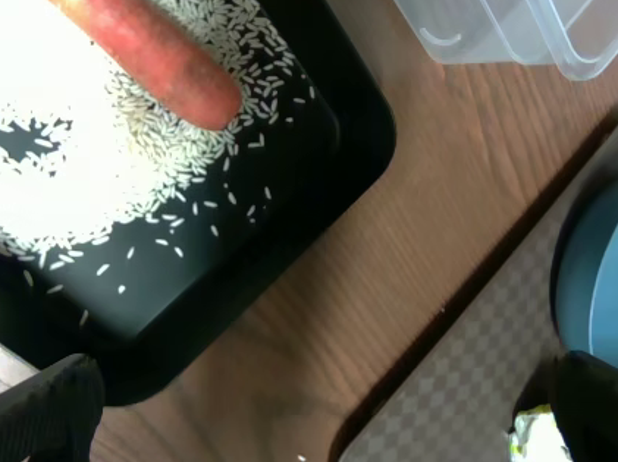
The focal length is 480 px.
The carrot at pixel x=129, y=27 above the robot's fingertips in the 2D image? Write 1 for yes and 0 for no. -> 1.
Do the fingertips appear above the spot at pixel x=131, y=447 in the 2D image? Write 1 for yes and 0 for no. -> 1.
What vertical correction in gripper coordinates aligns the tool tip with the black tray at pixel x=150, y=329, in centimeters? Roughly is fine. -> Down by 8cm.
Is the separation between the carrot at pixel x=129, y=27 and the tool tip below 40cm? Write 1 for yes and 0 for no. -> 1
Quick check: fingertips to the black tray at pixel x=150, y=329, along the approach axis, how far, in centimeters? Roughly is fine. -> Approx. 11cm.
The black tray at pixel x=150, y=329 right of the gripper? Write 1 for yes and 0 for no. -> 0
